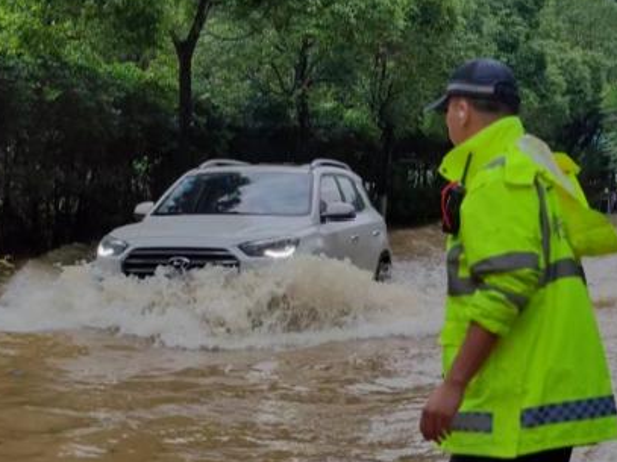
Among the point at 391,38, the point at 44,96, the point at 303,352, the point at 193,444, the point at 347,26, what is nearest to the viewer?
the point at 193,444

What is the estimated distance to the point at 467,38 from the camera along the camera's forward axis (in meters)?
29.9

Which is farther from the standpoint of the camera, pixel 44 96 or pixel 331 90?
pixel 331 90

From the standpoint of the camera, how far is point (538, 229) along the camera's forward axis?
3.10 meters

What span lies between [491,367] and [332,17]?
17817 mm

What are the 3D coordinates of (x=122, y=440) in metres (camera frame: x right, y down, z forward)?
(-1.05, 1.18, 6.71)

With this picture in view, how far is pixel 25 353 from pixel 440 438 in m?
6.96

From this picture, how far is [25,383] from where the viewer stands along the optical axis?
836 centimetres

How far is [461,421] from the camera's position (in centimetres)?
313

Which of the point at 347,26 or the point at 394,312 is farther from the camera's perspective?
the point at 347,26

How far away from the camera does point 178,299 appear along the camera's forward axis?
10.3 m

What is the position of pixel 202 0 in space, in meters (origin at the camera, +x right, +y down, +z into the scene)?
(-1.77, -3.85, 19.78)

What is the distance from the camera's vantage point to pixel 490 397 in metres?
3.11

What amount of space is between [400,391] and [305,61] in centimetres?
1812

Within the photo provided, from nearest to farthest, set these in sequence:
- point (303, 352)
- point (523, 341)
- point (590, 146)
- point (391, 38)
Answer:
point (523, 341) < point (303, 352) < point (391, 38) < point (590, 146)

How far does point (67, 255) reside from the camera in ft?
60.7

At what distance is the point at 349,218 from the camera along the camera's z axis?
11.7 meters

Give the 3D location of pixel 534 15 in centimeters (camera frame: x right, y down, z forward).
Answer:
(789, -752, 4099)

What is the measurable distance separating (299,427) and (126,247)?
398 cm

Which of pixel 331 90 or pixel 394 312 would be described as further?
pixel 331 90

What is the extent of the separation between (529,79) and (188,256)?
1159 inches

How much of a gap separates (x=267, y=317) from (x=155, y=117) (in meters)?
11.3

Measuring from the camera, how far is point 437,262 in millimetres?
21001
